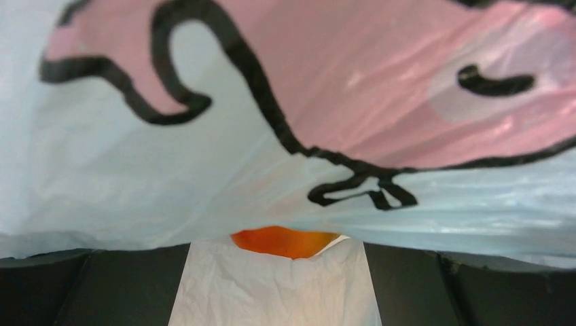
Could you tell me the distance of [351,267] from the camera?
224mm

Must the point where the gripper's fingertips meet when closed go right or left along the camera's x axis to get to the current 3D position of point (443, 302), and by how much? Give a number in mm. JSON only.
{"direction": "right", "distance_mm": 41}

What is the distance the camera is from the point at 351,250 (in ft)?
0.729

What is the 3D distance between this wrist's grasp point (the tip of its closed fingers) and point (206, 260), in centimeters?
6.0

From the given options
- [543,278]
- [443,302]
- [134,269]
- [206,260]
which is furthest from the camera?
[206,260]

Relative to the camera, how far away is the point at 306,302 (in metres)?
0.208

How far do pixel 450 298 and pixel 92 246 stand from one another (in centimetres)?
9.0

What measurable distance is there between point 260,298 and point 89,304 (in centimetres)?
13.5

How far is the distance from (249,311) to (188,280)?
4.8cm

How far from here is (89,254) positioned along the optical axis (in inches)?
2.84

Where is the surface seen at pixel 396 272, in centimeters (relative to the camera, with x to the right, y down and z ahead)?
(3.6, 3.5, 9.6)

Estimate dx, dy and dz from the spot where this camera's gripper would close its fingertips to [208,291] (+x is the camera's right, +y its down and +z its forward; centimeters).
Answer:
(-4.1, 5.6, 2.3)

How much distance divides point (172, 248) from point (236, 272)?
7.2 cm

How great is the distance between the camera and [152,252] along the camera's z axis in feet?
0.331

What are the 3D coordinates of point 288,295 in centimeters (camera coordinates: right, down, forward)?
(0.1, 8.8, 20.0)

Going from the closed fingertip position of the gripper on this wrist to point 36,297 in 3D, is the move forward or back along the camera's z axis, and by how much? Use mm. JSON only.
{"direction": "back", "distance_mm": 94}

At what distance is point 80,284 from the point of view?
0.066 m

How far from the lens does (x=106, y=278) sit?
76 millimetres

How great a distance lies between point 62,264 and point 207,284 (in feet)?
0.392

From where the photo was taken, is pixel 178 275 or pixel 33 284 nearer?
pixel 33 284

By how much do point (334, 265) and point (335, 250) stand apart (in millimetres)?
11

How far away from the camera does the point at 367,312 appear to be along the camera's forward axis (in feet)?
0.783

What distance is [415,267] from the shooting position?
0.268 ft

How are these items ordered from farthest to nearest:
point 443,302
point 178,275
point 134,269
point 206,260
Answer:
point 206,260 > point 178,275 > point 134,269 > point 443,302

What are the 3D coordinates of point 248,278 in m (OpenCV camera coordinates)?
(-0.024, 0.070, 0.184)

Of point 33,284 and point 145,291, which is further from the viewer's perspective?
point 145,291

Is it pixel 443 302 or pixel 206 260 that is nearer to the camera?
pixel 443 302
